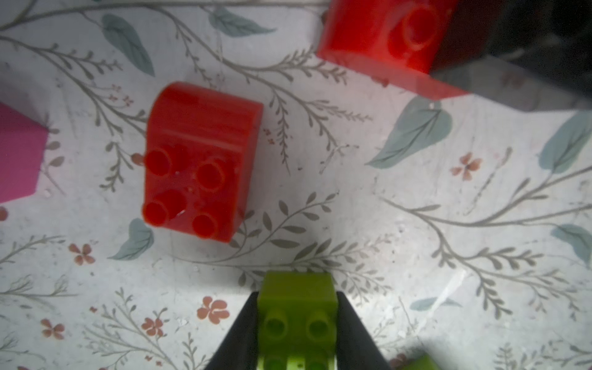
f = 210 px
Prompt: What planar move lines the claw up with the red brick seen at x=198, y=159, no forward motion (centimetres)? Answer in JSON. Count left and down as positive.
Response: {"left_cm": 3.2, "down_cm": -6.5}

Prompt: Please say distance from gripper finger tip until the lime brick seen at x=297, y=320. [centimetres] Answer in JSON.
Response: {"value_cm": 1.8}

